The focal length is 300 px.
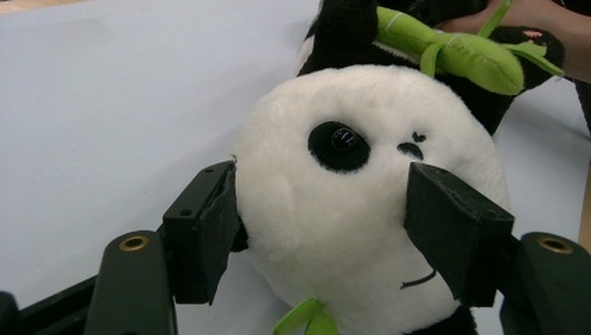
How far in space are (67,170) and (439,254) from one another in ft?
0.71

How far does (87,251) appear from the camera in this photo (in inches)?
6.45

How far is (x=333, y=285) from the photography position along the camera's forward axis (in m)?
0.12

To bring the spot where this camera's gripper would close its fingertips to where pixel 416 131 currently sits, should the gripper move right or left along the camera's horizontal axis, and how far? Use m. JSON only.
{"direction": "right", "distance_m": 0.036}

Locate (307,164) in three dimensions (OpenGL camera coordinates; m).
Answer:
(0.005, 0.002, -0.120)

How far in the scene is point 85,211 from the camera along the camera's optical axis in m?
0.18

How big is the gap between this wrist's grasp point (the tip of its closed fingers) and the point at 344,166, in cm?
1.3

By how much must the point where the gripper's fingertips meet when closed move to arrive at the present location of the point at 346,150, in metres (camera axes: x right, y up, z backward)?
(0.010, 0.014, -0.006)

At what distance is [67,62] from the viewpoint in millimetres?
253

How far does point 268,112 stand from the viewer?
0.13 m

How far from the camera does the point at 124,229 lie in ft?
0.58

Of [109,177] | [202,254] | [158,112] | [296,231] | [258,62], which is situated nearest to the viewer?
[202,254]

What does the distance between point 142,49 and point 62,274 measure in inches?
8.43

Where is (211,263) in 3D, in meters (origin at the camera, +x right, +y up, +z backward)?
(-0.021, -0.024, -0.075)

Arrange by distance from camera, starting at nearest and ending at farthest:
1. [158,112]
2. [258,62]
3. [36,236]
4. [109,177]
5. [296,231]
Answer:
[296,231] → [36,236] → [109,177] → [158,112] → [258,62]

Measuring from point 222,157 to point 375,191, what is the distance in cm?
15.1

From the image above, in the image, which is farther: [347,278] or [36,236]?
[36,236]

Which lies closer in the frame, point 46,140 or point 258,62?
point 46,140

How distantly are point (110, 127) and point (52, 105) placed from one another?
4.7 cm

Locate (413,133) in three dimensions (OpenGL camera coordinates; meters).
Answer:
(0.045, 0.013, -0.116)

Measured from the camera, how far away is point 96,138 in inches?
8.32

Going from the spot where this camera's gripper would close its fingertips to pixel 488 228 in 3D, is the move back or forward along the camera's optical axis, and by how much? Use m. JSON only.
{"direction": "back", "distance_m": 0.050}

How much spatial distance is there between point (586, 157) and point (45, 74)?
53.7cm

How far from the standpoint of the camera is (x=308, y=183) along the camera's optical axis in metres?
0.12

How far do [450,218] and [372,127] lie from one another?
0.05 m

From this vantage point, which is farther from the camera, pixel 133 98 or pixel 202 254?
pixel 133 98

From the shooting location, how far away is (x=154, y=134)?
22.5 cm
